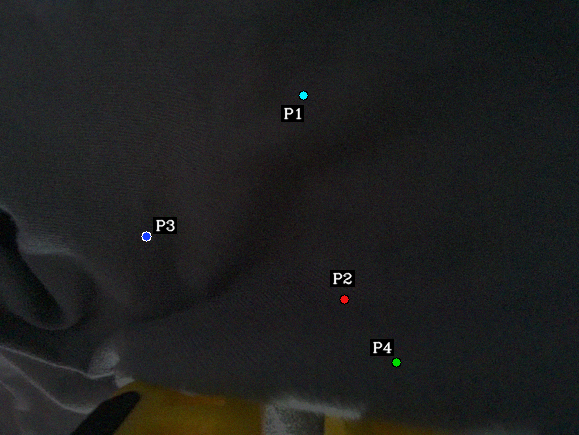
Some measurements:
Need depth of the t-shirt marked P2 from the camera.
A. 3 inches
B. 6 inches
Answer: A.
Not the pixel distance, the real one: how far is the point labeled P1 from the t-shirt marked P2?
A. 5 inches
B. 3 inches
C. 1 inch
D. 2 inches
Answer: D.
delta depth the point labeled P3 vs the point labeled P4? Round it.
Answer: 1 inch
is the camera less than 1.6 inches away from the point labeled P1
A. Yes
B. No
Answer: B.
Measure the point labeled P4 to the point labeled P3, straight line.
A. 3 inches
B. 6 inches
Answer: A.
